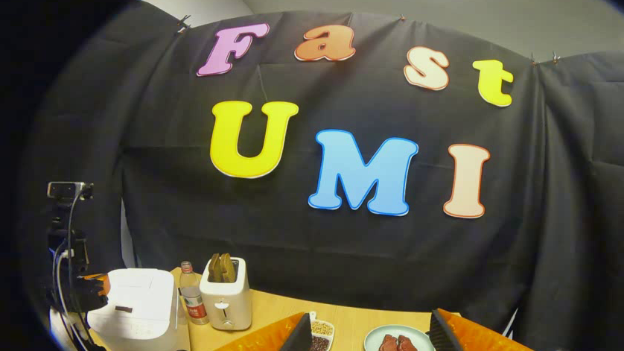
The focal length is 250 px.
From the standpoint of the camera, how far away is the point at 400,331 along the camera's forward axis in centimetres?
52.0

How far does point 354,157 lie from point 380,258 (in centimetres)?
41.8

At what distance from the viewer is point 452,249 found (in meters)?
0.741

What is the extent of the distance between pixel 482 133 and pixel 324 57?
27.33 inches

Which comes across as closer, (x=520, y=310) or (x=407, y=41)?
(x=520, y=310)

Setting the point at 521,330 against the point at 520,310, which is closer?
the point at 521,330

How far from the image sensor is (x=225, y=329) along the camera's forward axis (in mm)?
505

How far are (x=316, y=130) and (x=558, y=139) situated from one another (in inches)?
39.13

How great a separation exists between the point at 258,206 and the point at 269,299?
372 mm

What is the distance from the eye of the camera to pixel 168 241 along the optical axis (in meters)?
0.890

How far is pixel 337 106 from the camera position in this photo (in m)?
0.820

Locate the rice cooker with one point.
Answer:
(133,316)

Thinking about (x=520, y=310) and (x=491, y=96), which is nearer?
(x=520, y=310)

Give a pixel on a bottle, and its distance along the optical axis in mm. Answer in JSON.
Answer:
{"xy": [192, 305], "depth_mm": 509}

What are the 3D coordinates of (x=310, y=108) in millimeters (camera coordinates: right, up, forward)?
(-16, 270, 831)

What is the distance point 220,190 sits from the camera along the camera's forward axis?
34.14 inches

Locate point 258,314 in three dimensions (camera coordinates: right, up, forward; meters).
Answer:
(-0.193, -0.465, 0.621)

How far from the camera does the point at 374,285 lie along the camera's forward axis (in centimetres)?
78.6

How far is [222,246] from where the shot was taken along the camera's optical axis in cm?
86.7

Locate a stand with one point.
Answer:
[67, 190]
